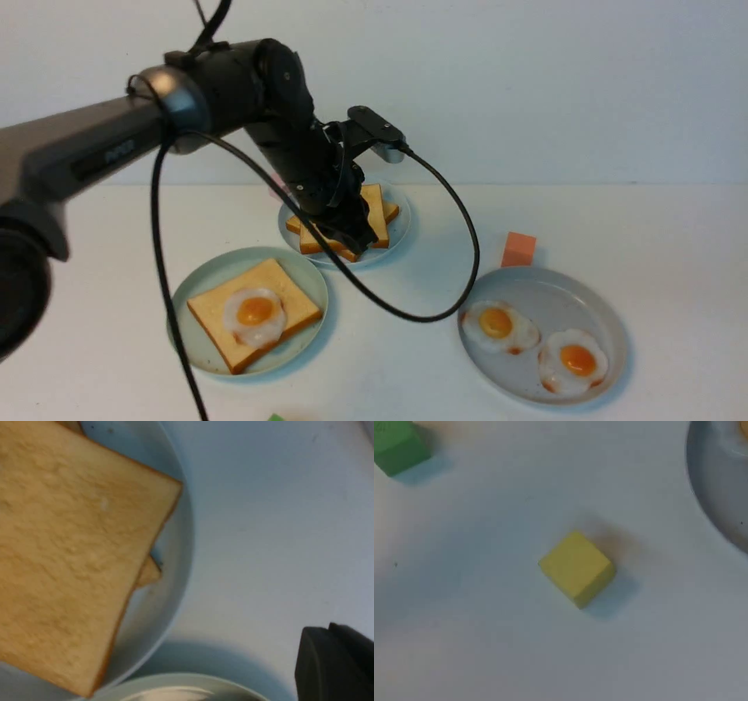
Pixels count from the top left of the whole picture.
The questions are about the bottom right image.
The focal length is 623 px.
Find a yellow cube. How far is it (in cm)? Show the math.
Position in the image: (577, 568)
Endpoints: (556, 545), (601, 591)
Apparent size = sqrt((601 - 556)**2 + (591 - 545)**2) = 64 px
True size ~ 4.4 cm
Depth = focal length * true size / apparent size = 623 * 4.4 / 64 = 42.8 cm
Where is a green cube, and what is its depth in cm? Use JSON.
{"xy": [390, 439], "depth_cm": 43.2}
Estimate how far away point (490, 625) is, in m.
0.427
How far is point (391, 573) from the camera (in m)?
0.440
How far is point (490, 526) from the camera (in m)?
0.451
